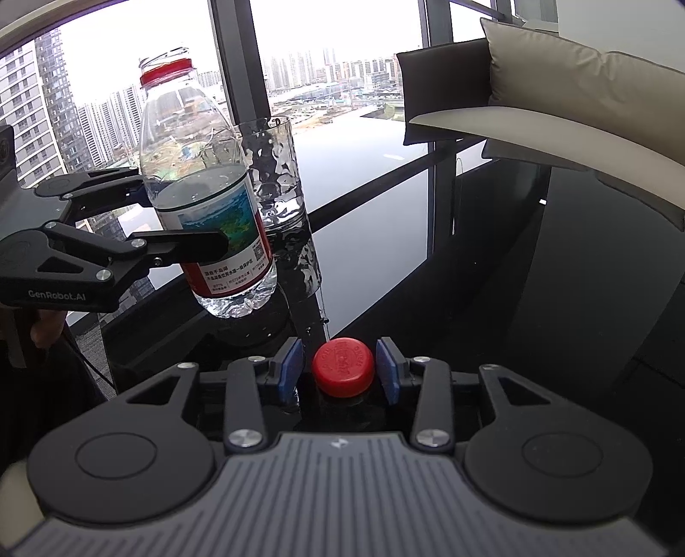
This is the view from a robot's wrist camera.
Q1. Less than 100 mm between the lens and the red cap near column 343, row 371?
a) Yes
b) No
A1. b

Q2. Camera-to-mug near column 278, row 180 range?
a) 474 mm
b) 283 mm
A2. b

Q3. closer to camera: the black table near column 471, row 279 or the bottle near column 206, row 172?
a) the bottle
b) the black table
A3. a

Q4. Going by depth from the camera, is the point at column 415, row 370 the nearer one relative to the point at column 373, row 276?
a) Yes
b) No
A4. a

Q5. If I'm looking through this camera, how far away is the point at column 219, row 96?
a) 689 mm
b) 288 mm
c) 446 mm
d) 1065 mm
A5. d

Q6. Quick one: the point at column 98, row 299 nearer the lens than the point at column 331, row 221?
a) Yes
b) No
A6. a

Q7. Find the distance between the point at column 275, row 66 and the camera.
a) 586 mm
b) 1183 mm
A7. b

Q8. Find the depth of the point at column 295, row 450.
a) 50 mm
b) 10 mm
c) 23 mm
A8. a

